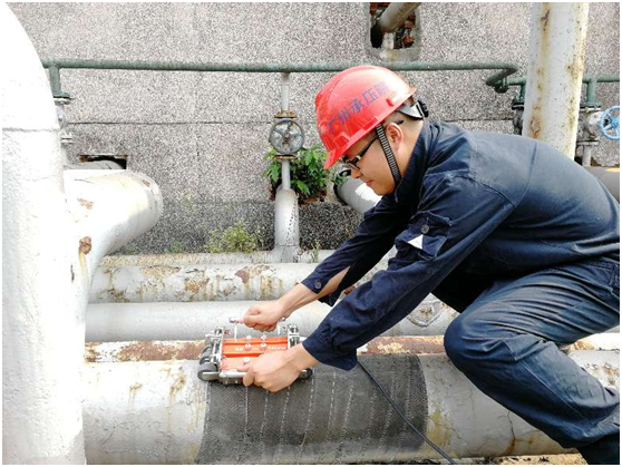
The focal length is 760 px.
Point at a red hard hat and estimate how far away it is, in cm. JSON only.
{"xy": [357, 106], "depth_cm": 214.2}
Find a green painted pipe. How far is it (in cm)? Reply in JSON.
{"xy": [265, 68], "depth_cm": 408.5}
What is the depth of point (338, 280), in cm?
255.8
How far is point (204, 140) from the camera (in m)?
4.93
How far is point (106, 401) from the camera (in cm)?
219.5
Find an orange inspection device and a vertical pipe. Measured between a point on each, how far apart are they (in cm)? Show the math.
Orange inspection device: pixel (241, 352), depth ~ 227.6 cm
Vertical pipe: pixel (284, 112), depth ~ 407.4 cm
Difference across the image ~ 101.0 cm
Depth difference = 407.4 - 227.6 = 179.8 cm
Total distance = sqrt(difference across the image**2 + depth difference**2) = sqrt(101.0**2 + 179.8**2) = 206.2 cm
